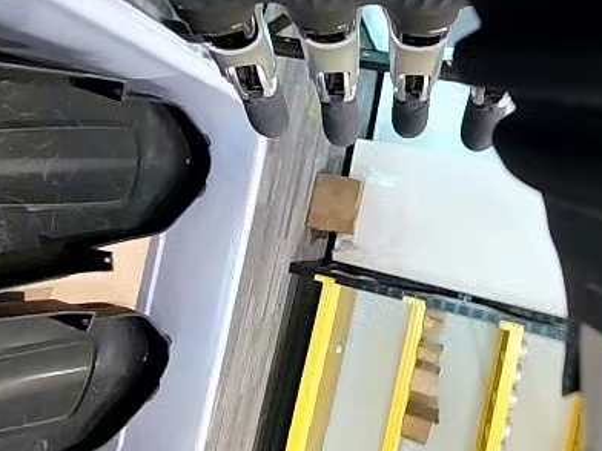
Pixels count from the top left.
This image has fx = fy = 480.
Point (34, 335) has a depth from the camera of 34.7 cm.
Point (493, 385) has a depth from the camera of 124.6 cm.
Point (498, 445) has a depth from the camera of 116.8 cm.
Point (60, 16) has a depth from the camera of 29.1 cm.
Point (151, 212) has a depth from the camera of 42.8 cm.
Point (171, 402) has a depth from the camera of 47.3 cm.
